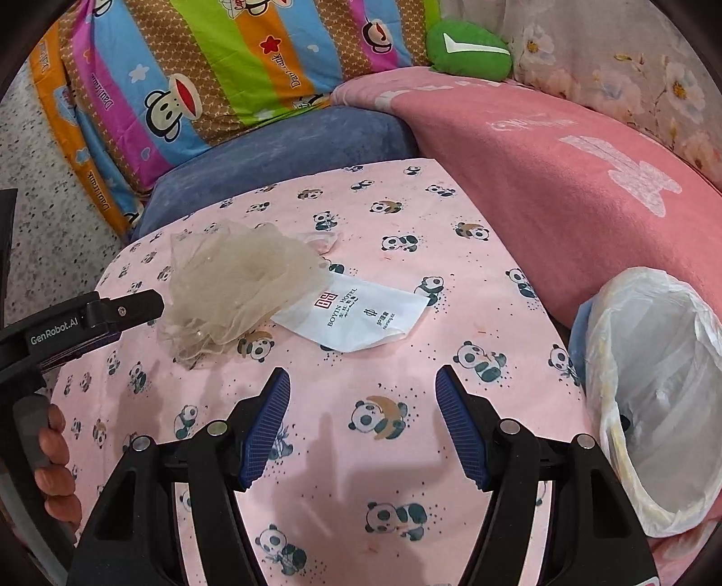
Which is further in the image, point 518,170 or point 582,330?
point 518,170

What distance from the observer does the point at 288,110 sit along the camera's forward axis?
783mm

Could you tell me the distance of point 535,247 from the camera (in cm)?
38.6

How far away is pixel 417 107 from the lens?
0.513 metres

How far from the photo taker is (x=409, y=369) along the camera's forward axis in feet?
0.603

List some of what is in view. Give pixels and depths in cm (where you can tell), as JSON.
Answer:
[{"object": "pink blanket", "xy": [564, 189], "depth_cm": 28.6}, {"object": "net", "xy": [239, 289]}, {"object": "small clear wrapper", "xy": [323, 239]}, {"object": "white hotel packet", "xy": [357, 311], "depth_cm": 20.2}, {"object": "white plastic bag", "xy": [668, 406]}]

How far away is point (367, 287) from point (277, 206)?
0.691 ft

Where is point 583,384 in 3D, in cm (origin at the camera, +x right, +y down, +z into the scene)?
(16.4, 6.1, 15.4)

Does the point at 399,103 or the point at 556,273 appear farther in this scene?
the point at 399,103

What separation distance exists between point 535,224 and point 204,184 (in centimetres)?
65.6

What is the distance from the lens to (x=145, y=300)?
132mm

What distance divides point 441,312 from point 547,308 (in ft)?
1.017

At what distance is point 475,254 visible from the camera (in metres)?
0.241

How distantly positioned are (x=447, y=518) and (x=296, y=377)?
140mm

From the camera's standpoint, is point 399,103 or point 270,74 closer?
point 399,103

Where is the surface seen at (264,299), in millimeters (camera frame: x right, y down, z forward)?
(-71, -3, 194)

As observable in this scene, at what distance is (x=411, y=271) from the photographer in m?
0.239

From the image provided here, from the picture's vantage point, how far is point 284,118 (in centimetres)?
79.2
